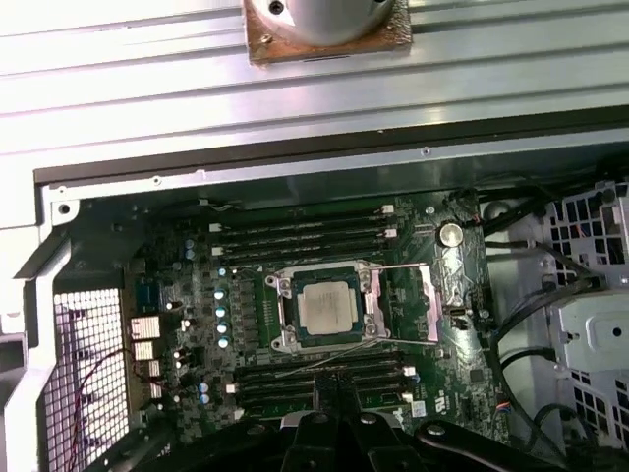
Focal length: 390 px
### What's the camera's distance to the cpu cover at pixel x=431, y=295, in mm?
339 millimeters

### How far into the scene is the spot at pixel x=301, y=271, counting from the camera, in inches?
13.4 inches

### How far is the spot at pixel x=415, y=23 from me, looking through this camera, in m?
0.378 meters

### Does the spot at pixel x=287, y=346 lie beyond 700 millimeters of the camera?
no

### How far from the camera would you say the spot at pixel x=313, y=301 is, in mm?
332 millimeters

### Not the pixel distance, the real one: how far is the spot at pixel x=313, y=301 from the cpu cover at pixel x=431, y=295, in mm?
104 millimeters

